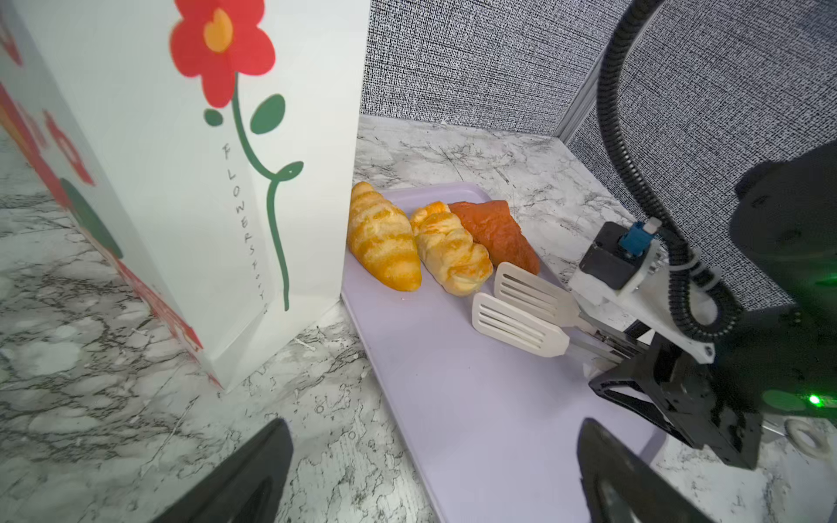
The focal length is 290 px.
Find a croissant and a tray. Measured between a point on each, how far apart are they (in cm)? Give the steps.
Croissant: pixel (382, 242), depth ≈ 29.0 cm
Tray: pixel (489, 405), depth ≈ 26.7 cm
Offset in the image plane ≈ 17.4 cm
Depth offset = 29.0 − 26.7 = 2.3 cm
Straight-line distance = √(offset in the image plane² + depth offset²) = √(17.4² + 2.3²) = 17.6 cm
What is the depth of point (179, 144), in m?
0.099
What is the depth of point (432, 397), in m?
0.255
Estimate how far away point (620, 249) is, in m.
0.191
